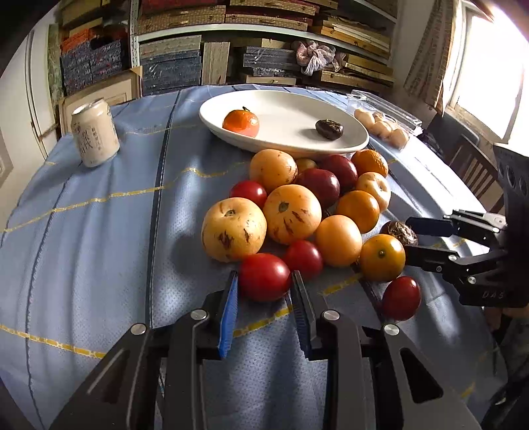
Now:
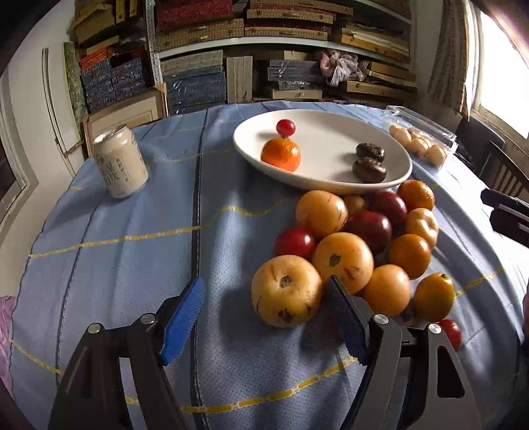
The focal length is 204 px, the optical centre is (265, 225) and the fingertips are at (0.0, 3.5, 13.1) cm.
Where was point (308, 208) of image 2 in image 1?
[260, 163]
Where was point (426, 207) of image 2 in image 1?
[378, 172]
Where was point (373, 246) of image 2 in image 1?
[322, 199]
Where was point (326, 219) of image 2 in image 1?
[277, 172]
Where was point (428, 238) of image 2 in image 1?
[379, 198]
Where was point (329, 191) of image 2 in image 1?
[281, 150]
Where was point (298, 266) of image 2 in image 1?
[244, 203]
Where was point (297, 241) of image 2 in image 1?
[249, 193]
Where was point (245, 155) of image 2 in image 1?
[208, 124]
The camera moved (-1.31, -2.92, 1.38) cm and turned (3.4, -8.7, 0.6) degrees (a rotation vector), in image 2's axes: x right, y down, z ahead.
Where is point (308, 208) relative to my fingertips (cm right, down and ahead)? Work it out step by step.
Match in image 1: (260, 163)
Lens distortion: too large to triangulate
Depth by eye ~ 15.4 cm
Right of the camera = (x - centre x) * depth / focal length = (308 - 265) * 15.4 / 204 = 3.2 cm
Down from the camera = (y - centre y) * depth / focal length = (208 - 225) * 15.4 / 204 = -1.3 cm
From the fingertips = (right, down, depth) - fingertips = (3.2, -1.3, 15.4) - (0.0, 3.5, 13.1) = (3.2, -4.8, 2.3) cm
Would closing now pinch that exact spot? no
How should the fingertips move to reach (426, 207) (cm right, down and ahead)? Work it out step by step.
Match in image 1: (378, 172)
Lens distortion: too large to triangulate
Depth by eye ~ 16.5 cm
Right of the camera ~ 17.0 cm
Down from the camera ~ -1.9 cm
From the fingertips = (right, down, depth) - fingertips = (17.0, -1.9, 16.5) - (0.0, 3.5, 13.1) = (17.0, -5.4, 3.4) cm
Would closing now pinch that exact spot? no
